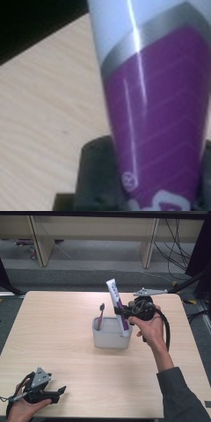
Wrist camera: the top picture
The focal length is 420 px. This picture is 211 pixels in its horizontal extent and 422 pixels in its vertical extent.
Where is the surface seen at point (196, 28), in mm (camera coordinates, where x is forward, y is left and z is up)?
(85, -18, 15)

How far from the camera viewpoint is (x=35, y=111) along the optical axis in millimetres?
476

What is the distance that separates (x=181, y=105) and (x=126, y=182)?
0.019 m

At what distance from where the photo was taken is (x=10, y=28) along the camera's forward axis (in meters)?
0.740

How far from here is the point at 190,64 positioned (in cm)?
8.5

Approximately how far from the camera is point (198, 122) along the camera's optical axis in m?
0.086

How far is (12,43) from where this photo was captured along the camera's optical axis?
75.1 cm

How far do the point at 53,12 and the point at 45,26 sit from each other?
2.9cm

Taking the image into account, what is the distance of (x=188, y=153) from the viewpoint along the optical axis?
0.277 ft

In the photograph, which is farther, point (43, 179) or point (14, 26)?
point (14, 26)

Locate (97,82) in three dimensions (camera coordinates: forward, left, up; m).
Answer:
(0.492, 0.009, 0.026)

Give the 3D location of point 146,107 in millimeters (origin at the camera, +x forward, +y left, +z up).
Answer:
(84, -8, -1)

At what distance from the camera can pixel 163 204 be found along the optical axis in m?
0.082

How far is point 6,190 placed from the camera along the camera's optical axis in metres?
0.393

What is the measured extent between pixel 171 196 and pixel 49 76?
44.9cm

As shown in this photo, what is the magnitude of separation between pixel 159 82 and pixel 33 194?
320 mm

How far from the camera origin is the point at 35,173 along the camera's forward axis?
1.322ft

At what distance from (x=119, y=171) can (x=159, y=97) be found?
0.058 ft
